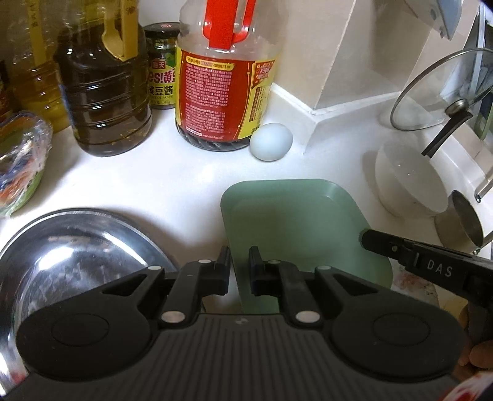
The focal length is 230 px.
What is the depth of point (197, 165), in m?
0.259
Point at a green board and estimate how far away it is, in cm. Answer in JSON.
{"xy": [308, 223], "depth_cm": 21.7}
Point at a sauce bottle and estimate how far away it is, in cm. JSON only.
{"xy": [228, 43], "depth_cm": 16.6}
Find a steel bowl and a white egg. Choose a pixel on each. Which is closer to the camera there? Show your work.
Steel bowl: at (67, 252), depth: about 14.9 cm
White egg: at (271, 141), depth: about 25.3 cm
Depths: 14.9 < 25.3
Closer to the camera: steel bowl
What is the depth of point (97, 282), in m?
0.150
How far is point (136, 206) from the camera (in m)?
0.214
